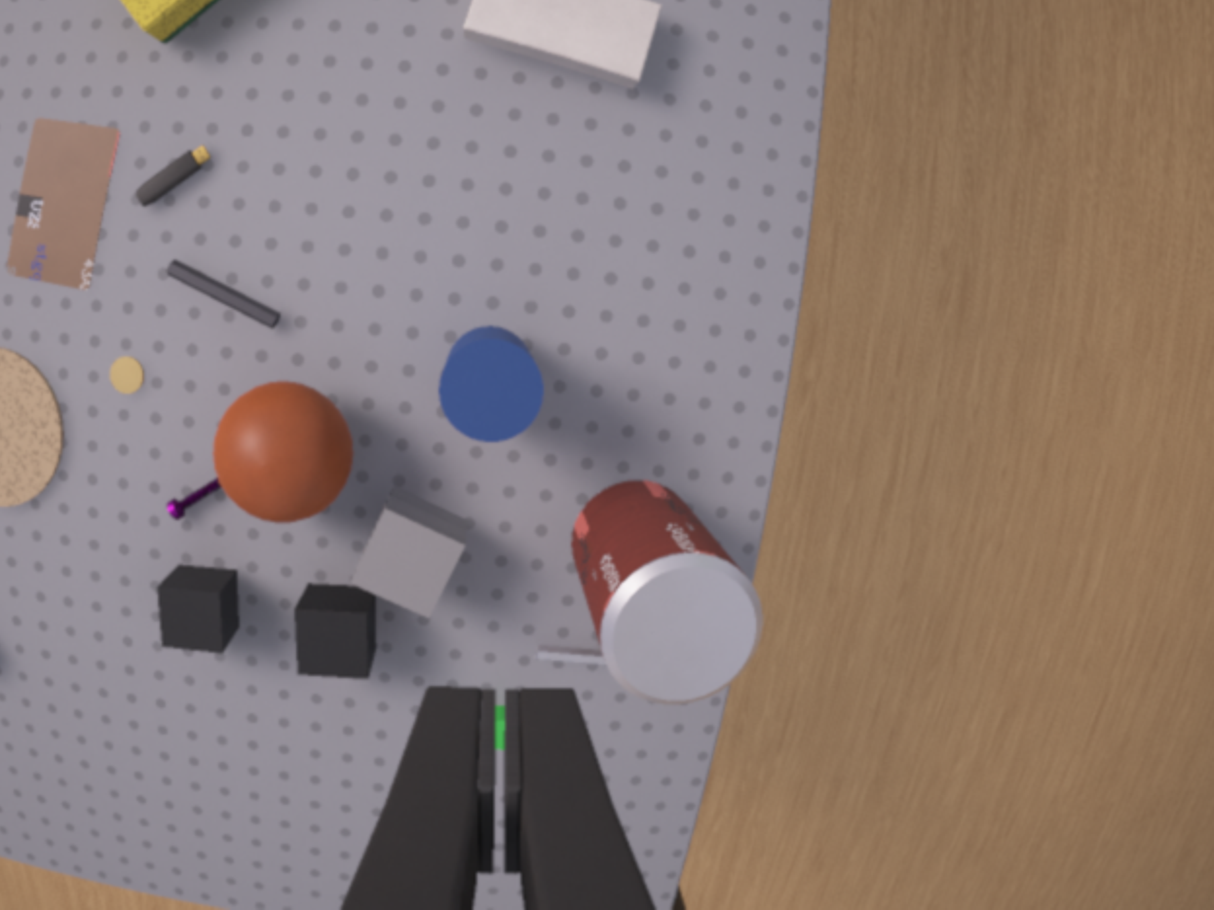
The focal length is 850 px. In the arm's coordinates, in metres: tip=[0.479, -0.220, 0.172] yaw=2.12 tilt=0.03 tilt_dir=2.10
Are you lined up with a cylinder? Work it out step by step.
Cylinder: at (490, 384)
Where the gripper would land: (486, 399)
Error right in the image ≈ 0.001 m
Error up in the image ≈ 0.006 m
Image right, in the arm's axes = (cos(yaw), sin(yaw)) = (cos(2.12), sin(2.12)) = (-0.522, 0.853)
Image up, in the arm's axes = (-sin(yaw), cos(yaw)) = (-0.853, -0.522)
Move = error right * image right + error up * image up = 0.001 * (-0.522, 0.853) + 0.006 * (-0.853, -0.522) = (-0.006, -0.002) m
New position = tip + move = (0.479, -0.220) + (-0.006, -0.002) = (0.473, -0.222) m
Length of the move = sqrt((-0.006)^2 + (-0.002)^2) = 0.006 m
Lined up (within 0.02 m)? 0.006 < 0.02, so yes
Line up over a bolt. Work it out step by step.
Bolt: at (188, 501)
Where the gripper would land: (486, 399)
Error right in the image ≈ -0.155 m
Error up in the image ≈ -0.063 m
Image right, in the arm's axes = (cos(yaw), sin(yaw)) = (cos(2.12), sin(2.12)) = (-0.522, 0.853)
Image up, in the arm's axes = (-sin(yaw), cos(yaw)) = (-0.853, -0.522)
Move = error right * image right + error up * image up = -0.155 * (-0.522, 0.853) + (-0.063) * (-0.853, -0.522) = (0.135, -0.099) m
New position = tip + move = (0.479, -0.220) + (0.135, -0.099) = (0.614, -0.319) m
Length of the move = sqrt(0.135^2 + (-0.099)^2) = 0.167 m
Already lined up (within 0.02 m)? 0.167 >= 0.02, so no
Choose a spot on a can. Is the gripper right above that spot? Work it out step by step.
Can: at (663, 595)
Where the gripper would land: (486, 399)
Error right in the image ≈ 0.067 m
Error up in the image ≈ -0.067 m
Image right, in the arm's axes = (cos(yaw), sin(yaw)) = (cos(2.12), sin(2.12)) = (-0.522, 0.853)
Image up, in the arm's axes = (-sin(yaw), cos(yaw)) = (-0.853, -0.522)
Move = error right * image right + error up * image up = 0.067 * (-0.522, 0.853) + (-0.067) * (-0.853, -0.522) = (0.022, 0.092) m
New position = tip + move = (0.479, -0.220) + (0.022, 0.092) = (0.501, -0.128) m
Length of the move = sqrt(0.022^2 + 0.092^2) = 0.095 m
Lined up (within 0.02 m)? 0.095 >= 0.02, so no
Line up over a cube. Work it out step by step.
Cube: at (412, 552)
Where the gripper would land: (486, 399)
Error right in the image ≈ -0.034 m
Error up in the image ≈ -0.077 m
Image right, in the arm's axes = (cos(yaw), sin(yaw)) = (cos(2.12), sin(2.12)) = (-0.522, 0.853)
Image up, in the arm's axes = (-sin(yaw), cos(yaw)) = (-0.853, -0.522)
Move = error right * image right + error up * image up = -0.034 * (-0.522, 0.853) + (-0.077) * (-0.853, -0.522) = (0.083, 0.011) m
New position = tip + move = (0.479, -0.220) + (0.083, 0.011) = (0.562, -0.209) m
Length of the move = sqrt(0.083^2 + 0.011^2) = 0.084 m
Already lined up (within 0.02 m)? 0.084 >= 0.02, so no
